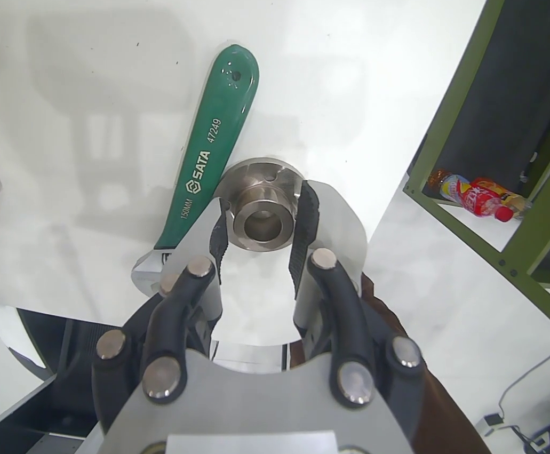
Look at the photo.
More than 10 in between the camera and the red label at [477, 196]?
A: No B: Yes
B: Yes

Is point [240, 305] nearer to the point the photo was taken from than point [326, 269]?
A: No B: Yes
A: No

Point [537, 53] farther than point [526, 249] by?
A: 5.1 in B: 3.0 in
A: 5.1 in

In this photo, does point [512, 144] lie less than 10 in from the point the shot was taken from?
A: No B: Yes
A: No

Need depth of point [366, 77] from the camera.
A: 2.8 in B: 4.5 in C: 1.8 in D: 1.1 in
B: 4.5 in

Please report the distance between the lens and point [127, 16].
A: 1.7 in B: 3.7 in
B: 3.7 in

